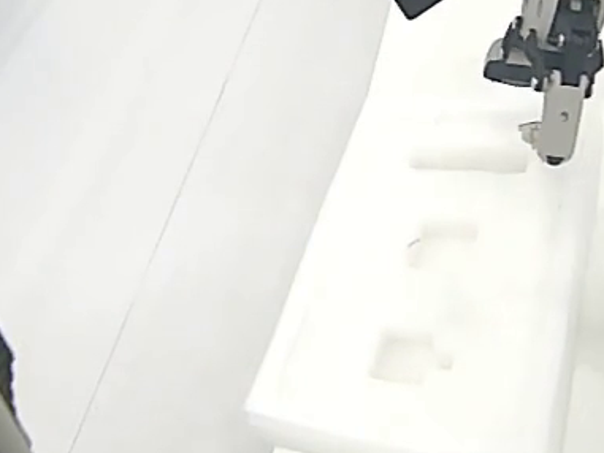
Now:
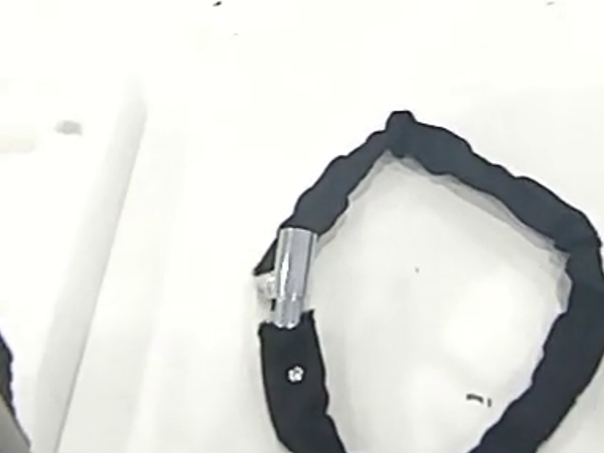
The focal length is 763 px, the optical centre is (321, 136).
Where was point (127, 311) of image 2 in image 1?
[599, 300]
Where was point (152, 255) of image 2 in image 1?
out of view
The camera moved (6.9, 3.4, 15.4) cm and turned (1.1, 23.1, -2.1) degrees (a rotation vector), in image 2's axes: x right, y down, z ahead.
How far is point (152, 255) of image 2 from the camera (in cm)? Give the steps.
Match in image 1: out of view, so can't triangulate
Estimated depth ≈ 42.2 cm
